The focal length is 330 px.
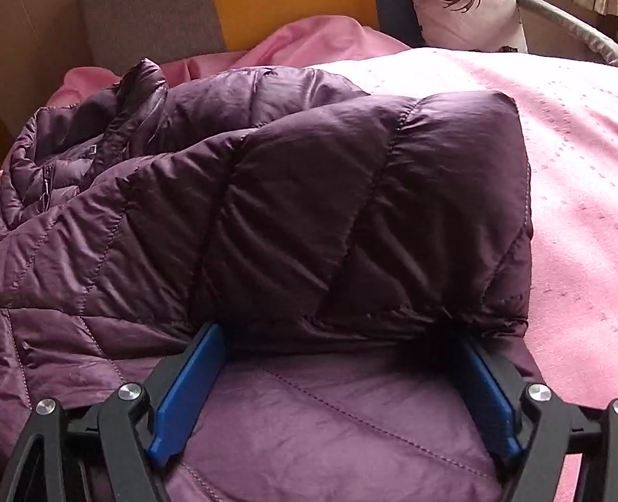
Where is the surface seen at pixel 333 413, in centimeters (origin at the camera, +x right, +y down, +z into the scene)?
(0.7, 4.8, 8.7)

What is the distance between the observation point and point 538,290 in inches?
4.16

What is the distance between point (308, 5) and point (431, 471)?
0.86 m

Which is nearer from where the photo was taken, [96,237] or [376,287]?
[376,287]

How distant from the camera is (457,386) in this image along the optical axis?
87mm

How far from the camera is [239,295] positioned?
0.11 metres

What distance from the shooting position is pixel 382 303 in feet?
0.31

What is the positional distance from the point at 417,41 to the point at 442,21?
0.320 feet

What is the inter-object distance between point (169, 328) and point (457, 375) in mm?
99

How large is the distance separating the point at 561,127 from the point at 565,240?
0.311 feet

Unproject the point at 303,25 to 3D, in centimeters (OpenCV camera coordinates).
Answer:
(-2.0, -50.9, 61.1)

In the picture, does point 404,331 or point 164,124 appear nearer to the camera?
point 404,331

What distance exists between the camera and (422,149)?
9.4cm

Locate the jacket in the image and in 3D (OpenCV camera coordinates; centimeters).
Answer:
[130, 260], at (-7.2, 0.4, 11.7)

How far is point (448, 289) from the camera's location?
90 mm

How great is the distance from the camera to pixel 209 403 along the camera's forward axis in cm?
9.2

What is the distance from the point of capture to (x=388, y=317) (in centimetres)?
9.4

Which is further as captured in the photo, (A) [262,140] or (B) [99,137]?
(B) [99,137]
